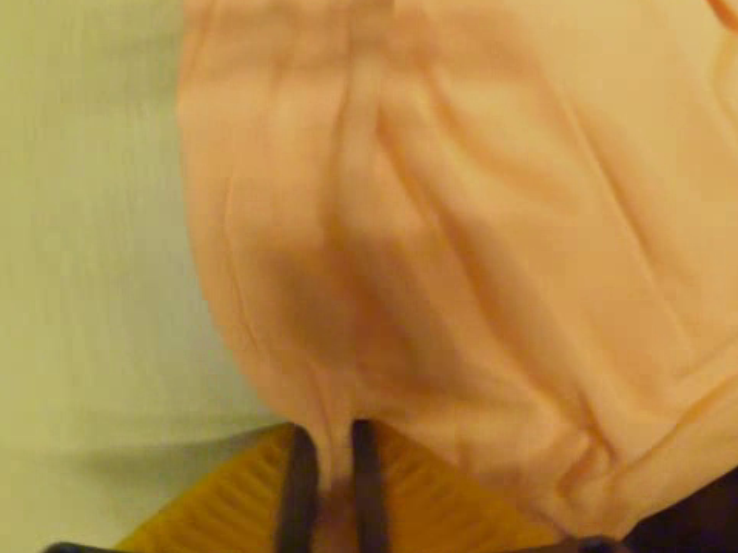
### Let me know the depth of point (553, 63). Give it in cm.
14.5

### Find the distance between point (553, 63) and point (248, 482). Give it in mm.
170

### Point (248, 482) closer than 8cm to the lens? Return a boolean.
False

